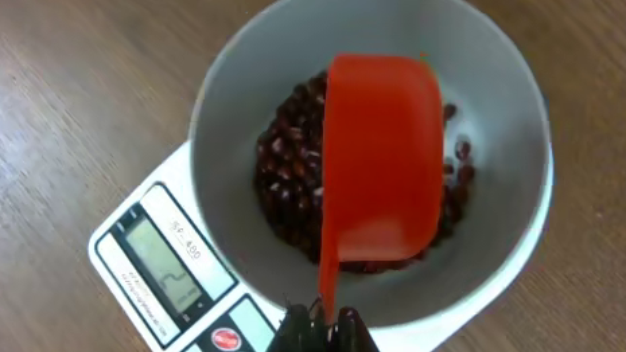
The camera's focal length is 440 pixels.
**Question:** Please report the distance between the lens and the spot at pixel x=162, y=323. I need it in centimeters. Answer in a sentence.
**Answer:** The spot at pixel x=162, y=323 is at a depth of 22.5 cm.

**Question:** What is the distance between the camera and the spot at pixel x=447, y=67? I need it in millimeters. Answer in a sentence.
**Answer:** In this image, the depth of the spot at pixel x=447, y=67 is roughly 174 mm.

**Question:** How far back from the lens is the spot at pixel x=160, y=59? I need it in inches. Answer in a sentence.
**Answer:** The camera is separated from the spot at pixel x=160, y=59 by 10.3 in.

